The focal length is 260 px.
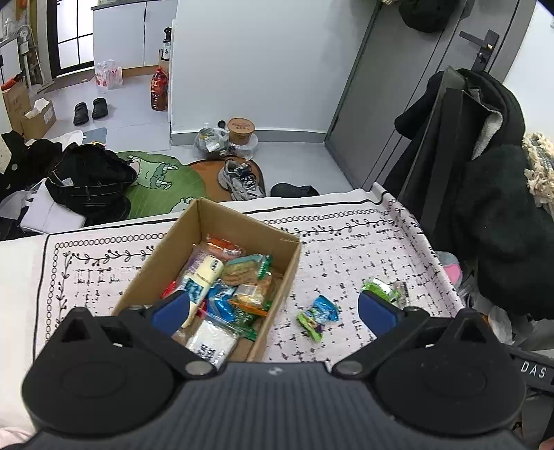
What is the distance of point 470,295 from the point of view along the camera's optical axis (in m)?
0.445

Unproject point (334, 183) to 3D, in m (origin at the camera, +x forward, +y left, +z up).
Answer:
(1.344, -0.319, 0.254)

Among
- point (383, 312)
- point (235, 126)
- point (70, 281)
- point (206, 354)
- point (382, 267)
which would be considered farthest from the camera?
point (235, 126)

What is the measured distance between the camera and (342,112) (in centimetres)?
135.4

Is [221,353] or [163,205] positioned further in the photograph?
[163,205]

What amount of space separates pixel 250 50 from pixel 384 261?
1.107 m

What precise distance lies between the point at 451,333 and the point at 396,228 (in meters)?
0.488

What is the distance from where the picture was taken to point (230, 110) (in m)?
1.244

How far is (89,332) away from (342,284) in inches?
15.01

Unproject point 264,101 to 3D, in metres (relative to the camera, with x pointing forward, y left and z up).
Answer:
(1.248, 0.055, 0.687)

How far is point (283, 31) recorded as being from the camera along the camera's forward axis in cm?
94.4

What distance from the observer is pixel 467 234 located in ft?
1.290

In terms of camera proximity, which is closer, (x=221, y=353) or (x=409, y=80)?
(x=221, y=353)

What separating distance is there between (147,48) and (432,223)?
241.6 centimetres

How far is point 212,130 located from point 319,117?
65.1 cm

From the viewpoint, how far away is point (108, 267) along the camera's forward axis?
34.8 centimetres

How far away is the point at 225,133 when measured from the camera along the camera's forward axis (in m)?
1.200

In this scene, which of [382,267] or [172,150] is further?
[172,150]

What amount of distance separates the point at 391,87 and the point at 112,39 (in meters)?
2.210

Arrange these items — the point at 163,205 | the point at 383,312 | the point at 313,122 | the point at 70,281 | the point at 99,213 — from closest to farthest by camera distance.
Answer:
the point at 383,312 < the point at 70,281 < the point at 99,213 < the point at 163,205 < the point at 313,122

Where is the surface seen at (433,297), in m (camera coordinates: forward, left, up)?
(0.410, -0.301, -0.125)

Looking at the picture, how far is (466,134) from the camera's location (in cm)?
37.5

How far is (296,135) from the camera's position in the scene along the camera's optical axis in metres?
1.467
